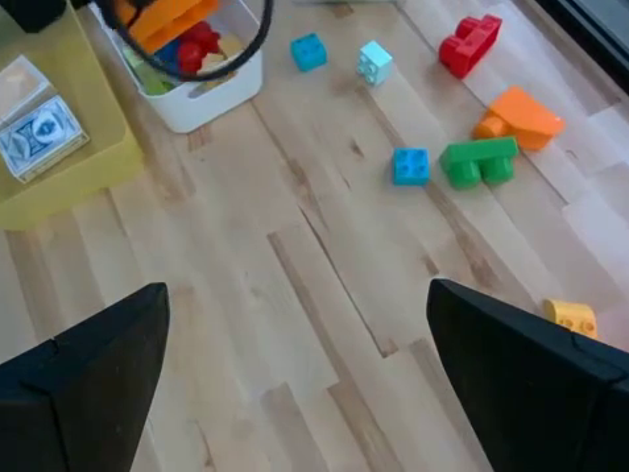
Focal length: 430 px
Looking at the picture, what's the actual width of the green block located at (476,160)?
3.7 centimeters wide.
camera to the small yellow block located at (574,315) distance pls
Approximately 36.2 centimeters.
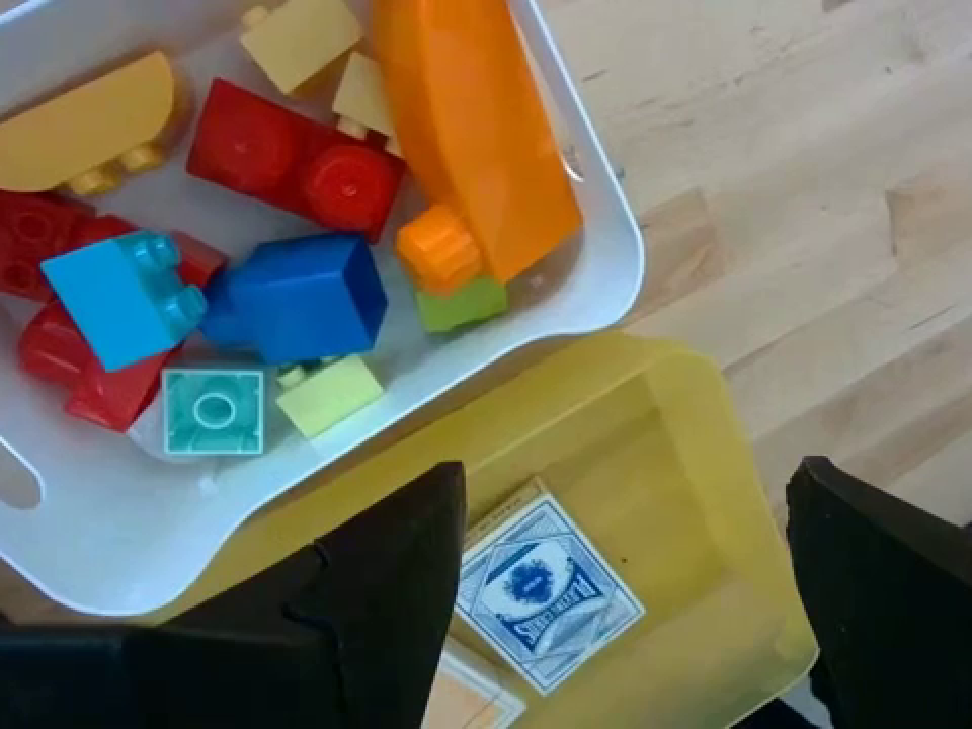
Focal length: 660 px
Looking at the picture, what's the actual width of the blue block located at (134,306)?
3.0 centimeters wide.
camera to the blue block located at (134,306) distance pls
Approximately 17.5 centimeters.
